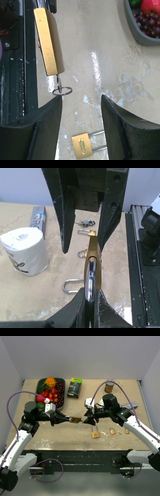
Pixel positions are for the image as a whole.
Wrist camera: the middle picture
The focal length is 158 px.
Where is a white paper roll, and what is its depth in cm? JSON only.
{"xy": [25, 250], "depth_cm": 41.5}
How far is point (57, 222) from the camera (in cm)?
67.5
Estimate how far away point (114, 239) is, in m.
0.621
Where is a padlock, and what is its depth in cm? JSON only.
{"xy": [91, 262], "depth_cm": 13.8}
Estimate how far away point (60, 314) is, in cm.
8.6
